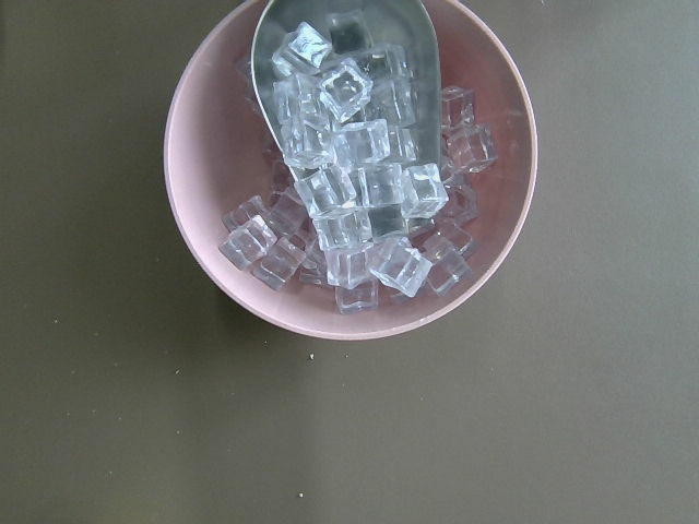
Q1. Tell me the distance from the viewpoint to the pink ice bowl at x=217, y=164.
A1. 321 mm

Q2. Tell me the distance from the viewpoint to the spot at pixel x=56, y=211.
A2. 373 mm

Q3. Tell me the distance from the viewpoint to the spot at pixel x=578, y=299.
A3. 364 mm

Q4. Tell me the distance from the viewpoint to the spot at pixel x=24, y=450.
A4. 371 mm

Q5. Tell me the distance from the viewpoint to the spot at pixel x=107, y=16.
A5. 374 mm

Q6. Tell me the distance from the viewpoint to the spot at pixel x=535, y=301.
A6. 364 mm

